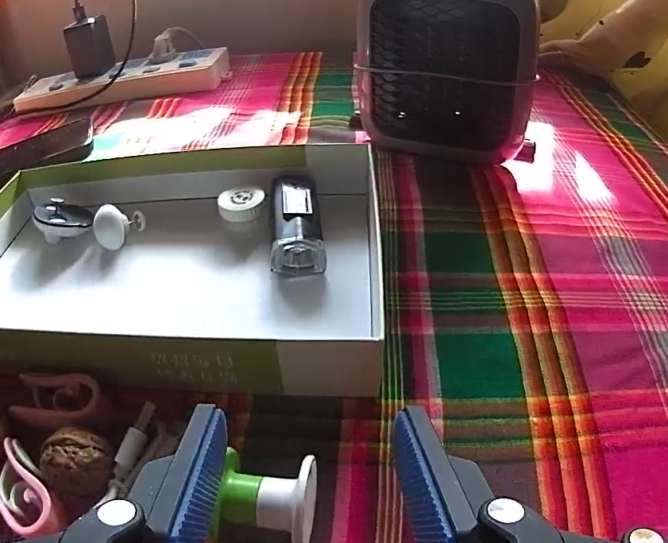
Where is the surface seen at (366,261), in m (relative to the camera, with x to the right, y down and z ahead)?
(0.017, -0.005, 0.249)

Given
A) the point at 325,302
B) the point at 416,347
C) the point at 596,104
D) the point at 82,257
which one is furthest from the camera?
the point at 596,104

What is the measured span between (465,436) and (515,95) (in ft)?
0.683

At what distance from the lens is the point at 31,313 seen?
0.748ft

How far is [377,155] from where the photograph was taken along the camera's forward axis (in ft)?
1.092

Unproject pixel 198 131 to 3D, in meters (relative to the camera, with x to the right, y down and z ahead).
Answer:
(-0.109, -0.115, 0.377)

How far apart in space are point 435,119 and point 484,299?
13.2cm

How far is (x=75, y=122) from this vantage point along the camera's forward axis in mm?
404

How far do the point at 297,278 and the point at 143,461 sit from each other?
116 mm

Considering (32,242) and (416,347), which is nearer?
(416,347)

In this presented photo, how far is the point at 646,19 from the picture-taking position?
0.398m

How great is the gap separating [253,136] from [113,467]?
27.6 centimetres

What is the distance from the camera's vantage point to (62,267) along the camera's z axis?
0.256m

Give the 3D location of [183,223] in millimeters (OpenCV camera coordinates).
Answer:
(-89, -29, 280)

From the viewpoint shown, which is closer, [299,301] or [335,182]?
[299,301]

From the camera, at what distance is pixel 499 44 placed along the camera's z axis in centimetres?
25.9

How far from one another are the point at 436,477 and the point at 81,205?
300 mm

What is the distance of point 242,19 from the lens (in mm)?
561

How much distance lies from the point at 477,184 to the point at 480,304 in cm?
10.9

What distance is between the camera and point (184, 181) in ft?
0.950

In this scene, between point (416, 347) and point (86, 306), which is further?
point (86, 306)

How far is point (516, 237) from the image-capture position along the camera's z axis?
26.3 centimetres

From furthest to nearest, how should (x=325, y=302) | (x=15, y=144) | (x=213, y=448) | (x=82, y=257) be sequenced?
(x=15, y=144), (x=82, y=257), (x=325, y=302), (x=213, y=448)
